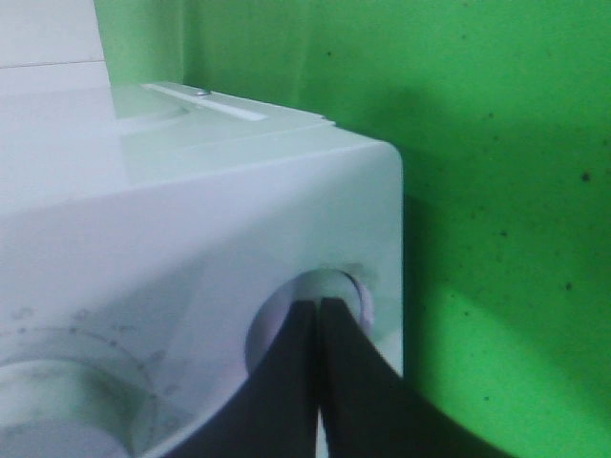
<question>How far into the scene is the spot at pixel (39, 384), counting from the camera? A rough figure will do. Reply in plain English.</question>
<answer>Depth: 8 centimeters.</answer>
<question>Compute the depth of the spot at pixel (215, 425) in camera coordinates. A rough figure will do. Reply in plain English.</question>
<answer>7 centimeters or so.</answer>
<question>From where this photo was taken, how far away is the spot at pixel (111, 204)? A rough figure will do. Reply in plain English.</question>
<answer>Looks like 9 centimeters.</answer>
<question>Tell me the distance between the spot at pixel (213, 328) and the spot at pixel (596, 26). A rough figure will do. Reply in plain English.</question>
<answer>10 centimeters or so.</answer>
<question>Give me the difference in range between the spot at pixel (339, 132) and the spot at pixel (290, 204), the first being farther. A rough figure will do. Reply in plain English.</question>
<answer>Something like 3 centimeters.</answer>
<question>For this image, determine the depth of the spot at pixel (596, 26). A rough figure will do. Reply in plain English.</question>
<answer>About 9 centimeters from the camera.</answer>
